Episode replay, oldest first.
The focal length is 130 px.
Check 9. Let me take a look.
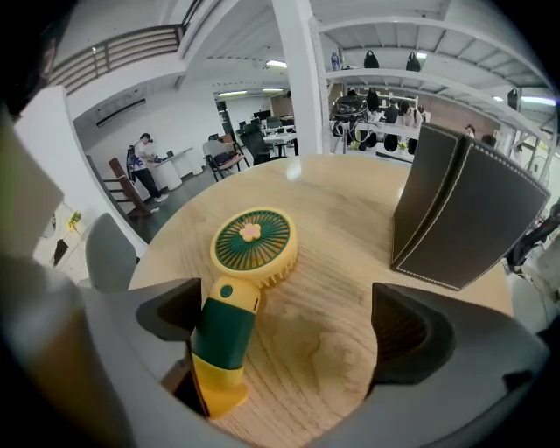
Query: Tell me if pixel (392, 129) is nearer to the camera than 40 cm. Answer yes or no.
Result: No
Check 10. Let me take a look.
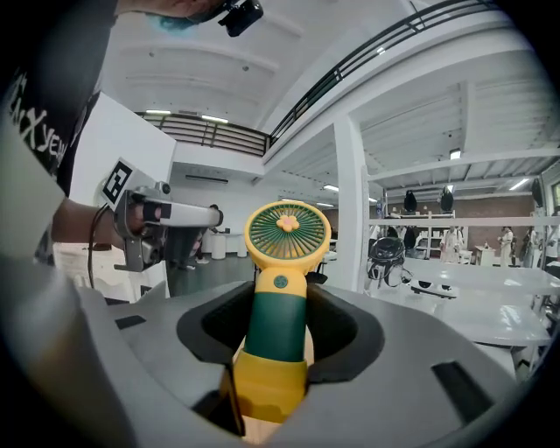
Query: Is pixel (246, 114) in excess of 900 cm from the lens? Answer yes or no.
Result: No
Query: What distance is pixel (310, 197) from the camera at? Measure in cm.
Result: 595.4 cm
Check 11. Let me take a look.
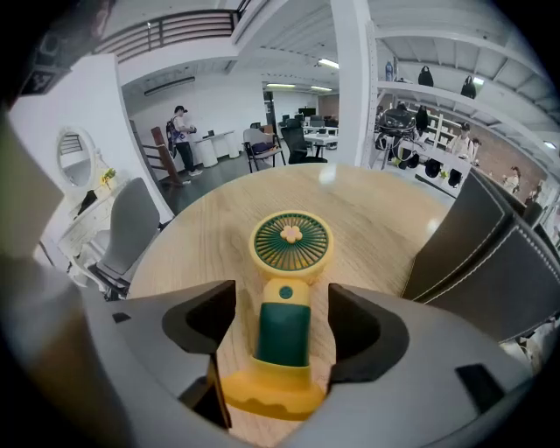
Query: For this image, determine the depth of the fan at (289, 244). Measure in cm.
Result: 11.8 cm
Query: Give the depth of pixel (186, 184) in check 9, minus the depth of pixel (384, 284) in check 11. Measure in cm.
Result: 288.5 cm
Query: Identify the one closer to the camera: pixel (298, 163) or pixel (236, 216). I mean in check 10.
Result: Pixel (298, 163)
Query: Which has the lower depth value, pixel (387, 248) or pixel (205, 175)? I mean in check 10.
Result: Pixel (387, 248)
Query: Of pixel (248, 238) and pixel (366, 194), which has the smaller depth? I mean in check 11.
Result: Pixel (248, 238)
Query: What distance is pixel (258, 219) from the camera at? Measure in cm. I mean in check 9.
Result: 13.2 cm
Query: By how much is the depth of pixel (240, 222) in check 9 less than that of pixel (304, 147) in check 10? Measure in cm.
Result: 187.8 cm
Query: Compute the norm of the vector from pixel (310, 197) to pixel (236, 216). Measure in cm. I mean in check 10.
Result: 338.1 cm
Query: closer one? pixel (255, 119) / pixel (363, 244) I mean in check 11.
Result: Pixel (363, 244)
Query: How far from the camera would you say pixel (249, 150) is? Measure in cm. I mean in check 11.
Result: 167.2 cm
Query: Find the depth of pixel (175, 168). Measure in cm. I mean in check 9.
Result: 304.8 cm
